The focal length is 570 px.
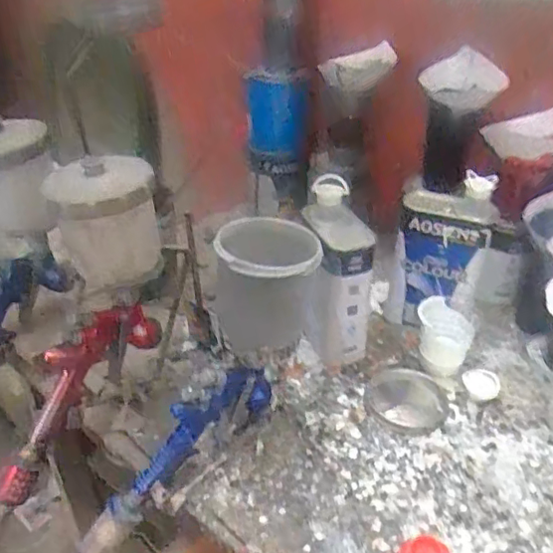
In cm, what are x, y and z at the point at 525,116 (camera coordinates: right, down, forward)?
(34.6, -22.2, 79.6)

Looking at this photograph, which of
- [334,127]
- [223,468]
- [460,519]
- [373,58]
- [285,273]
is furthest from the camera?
[334,127]

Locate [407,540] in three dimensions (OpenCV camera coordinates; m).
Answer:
(0.123, 0.249, 0.540)

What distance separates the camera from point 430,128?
2.818 feet

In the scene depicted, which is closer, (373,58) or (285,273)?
(285,273)

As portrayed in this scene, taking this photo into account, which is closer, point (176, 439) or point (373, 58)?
point (176, 439)

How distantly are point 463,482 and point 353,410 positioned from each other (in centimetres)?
14.5

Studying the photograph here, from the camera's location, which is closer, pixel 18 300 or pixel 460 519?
pixel 460 519

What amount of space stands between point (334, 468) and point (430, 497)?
0.328 feet

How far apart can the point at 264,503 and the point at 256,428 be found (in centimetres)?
8.8

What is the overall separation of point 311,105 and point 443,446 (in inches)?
23.27

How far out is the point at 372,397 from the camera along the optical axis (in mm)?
694

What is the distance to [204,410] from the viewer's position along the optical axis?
1.910 ft

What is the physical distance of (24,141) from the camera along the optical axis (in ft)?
2.024

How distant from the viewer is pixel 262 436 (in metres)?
0.645

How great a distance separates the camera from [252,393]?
1.998 ft

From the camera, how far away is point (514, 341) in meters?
0.787

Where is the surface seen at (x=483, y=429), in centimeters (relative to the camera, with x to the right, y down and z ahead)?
(23.7, 17.5, 65.6)

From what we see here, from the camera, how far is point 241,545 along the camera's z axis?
558mm

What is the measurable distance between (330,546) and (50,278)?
18.41 inches

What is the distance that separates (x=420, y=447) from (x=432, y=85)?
0.490 meters

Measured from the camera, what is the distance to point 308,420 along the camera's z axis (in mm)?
660

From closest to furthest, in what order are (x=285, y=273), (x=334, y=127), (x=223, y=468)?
(x=285, y=273) → (x=223, y=468) → (x=334, y=127)
